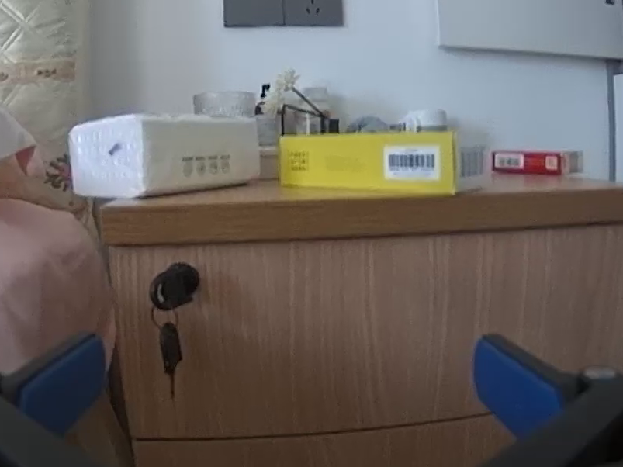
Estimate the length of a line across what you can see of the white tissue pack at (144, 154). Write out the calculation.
Physical span ~ 15.4 cm
Endpoints: (70, 162), (257, 143)
Span in pixels = sqrt((257 - 70)**2 + (162 - 143)**2) = 188 px
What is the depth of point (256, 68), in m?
0.784
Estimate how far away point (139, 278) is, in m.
0.356
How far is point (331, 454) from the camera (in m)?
0.382
